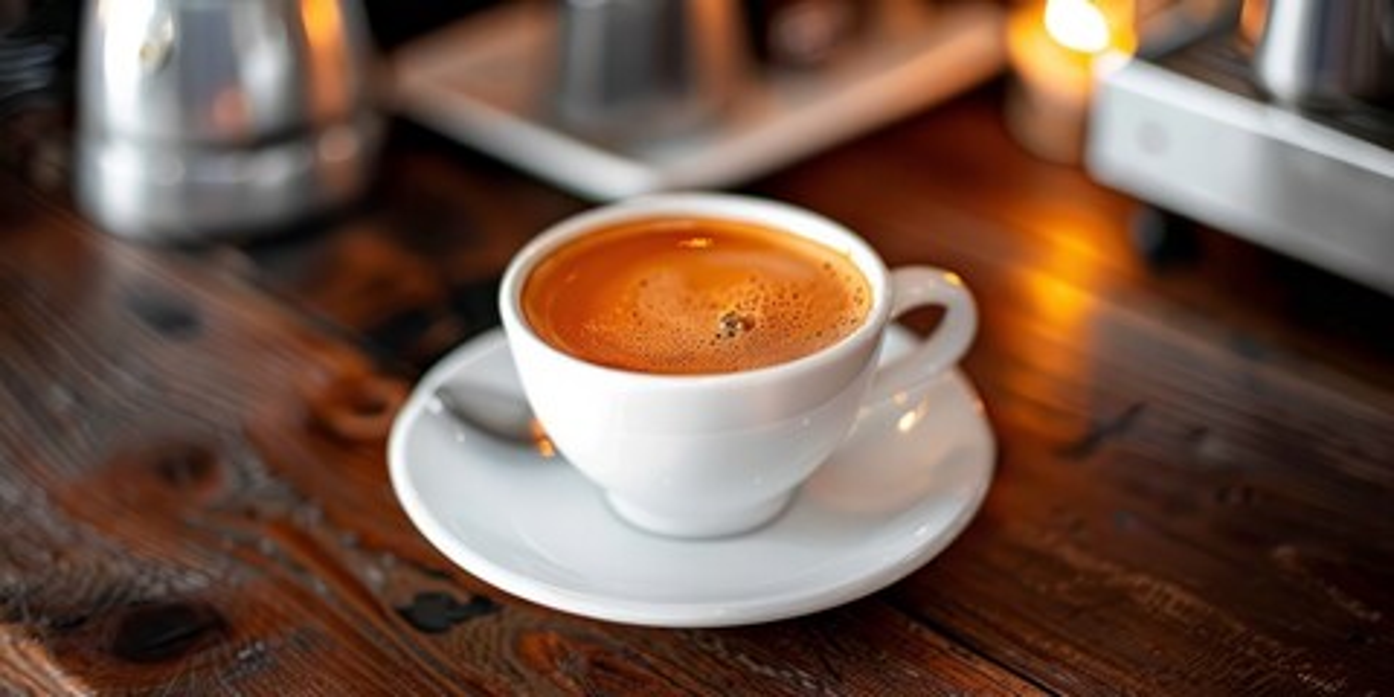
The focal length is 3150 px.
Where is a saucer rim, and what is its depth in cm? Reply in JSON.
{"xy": [660, 608], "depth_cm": 70.2}
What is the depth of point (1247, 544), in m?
0.757
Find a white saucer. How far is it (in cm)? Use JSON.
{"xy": [692, 576], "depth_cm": 72.1}
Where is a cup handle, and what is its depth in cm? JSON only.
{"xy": [933, 344], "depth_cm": 75.5}
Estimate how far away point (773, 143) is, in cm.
93.2
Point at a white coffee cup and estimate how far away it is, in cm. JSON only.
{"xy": [733, 410], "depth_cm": 69.6}
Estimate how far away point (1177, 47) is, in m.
0.857
